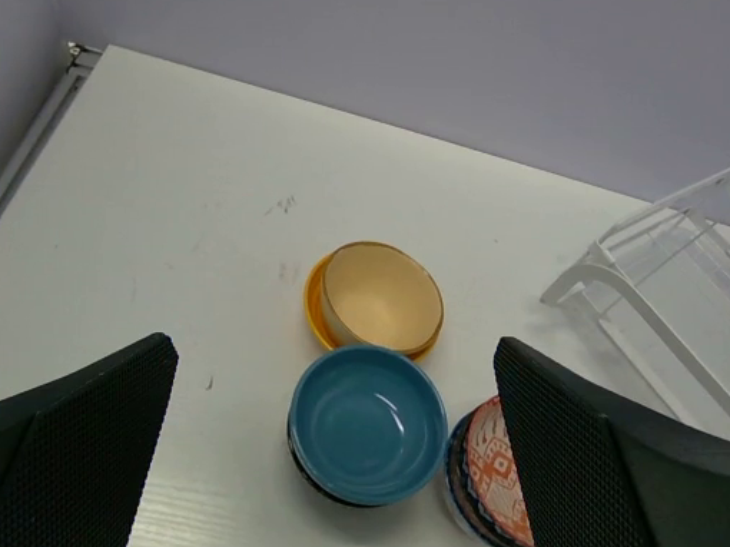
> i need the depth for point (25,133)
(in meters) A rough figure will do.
0.60 meters
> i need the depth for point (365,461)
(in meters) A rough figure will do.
0.42 meters
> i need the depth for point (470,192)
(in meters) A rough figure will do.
0.68 meters
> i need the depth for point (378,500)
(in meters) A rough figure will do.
0.38 meters
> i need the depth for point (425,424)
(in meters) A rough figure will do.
0.43 meters
